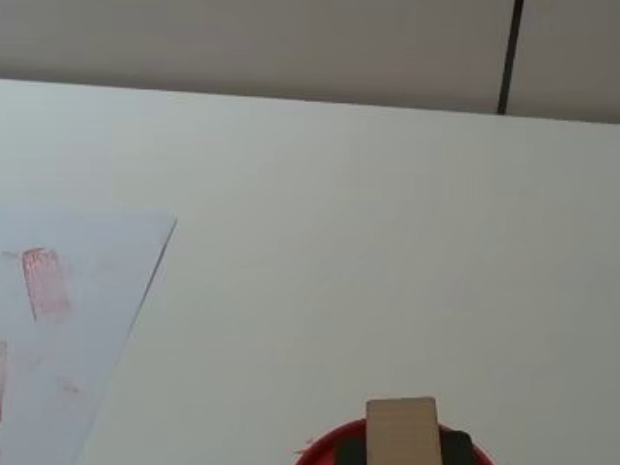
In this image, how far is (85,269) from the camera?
1.026 feet

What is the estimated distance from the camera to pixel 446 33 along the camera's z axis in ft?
1.25

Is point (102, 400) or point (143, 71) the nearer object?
point (102, 400)

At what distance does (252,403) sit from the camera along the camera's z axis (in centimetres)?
26.2

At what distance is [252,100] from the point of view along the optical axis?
41.0cm

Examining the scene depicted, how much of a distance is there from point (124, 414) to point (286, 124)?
0.19 meters

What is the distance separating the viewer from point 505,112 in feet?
1.31

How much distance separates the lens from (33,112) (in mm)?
413

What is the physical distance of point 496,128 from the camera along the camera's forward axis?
1.236 ft

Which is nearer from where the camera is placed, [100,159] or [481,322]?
[481,322]

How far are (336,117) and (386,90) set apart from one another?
0.125 ft

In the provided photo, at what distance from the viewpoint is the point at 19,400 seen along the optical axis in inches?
10.63

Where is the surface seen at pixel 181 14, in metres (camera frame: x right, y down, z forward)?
(-0.071, -0.123, 0.405)

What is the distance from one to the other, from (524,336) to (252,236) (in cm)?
13.3

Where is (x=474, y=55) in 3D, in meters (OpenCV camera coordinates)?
(0.094, -0.100, 0.384)

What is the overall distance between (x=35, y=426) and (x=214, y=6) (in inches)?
9.71

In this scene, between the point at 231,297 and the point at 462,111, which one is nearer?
the point at 231,297

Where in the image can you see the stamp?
[405, 448]
